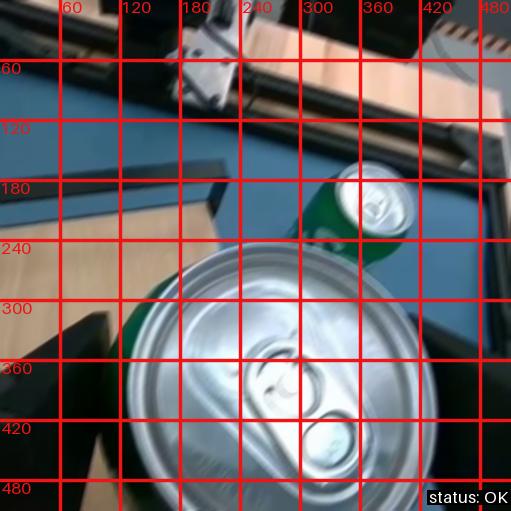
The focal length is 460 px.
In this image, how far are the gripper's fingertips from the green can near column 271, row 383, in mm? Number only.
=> 26
